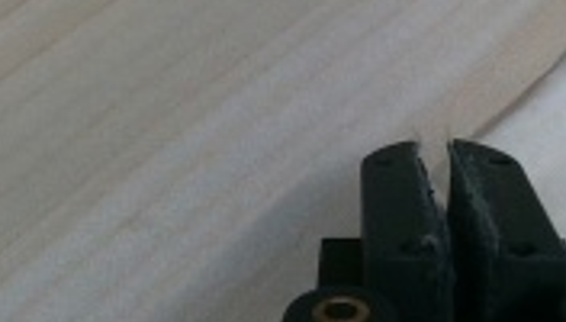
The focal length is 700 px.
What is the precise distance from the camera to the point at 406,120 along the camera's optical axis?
4.69 inches

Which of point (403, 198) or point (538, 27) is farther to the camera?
point (538, 27)

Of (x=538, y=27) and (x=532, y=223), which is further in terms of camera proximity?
(x=538, y=27)

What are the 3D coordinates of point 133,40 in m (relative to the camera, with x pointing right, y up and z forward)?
(-0.026, 0.022, 0.128)

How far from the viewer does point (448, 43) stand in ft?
0.404

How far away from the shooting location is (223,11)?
129mm

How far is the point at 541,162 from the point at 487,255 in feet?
0.154

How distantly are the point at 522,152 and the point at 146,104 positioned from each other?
0.215 feet

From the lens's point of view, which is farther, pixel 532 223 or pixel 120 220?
pixel 120 220

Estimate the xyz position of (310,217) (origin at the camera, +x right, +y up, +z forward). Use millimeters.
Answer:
(5, -9, 115)

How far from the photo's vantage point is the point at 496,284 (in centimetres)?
7.3

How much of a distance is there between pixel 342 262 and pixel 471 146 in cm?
3.9

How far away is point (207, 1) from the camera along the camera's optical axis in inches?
5.11

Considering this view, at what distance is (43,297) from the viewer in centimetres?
11.5

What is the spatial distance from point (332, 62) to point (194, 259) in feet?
0.136

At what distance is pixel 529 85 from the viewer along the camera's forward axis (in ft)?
0.391

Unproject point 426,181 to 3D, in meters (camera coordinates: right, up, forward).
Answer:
(0.019, -0.003, 0.090)

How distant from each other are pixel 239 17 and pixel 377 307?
72mm

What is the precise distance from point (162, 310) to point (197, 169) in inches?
0.93

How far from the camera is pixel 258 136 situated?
0.120 metres

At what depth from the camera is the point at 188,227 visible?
0.382 feet
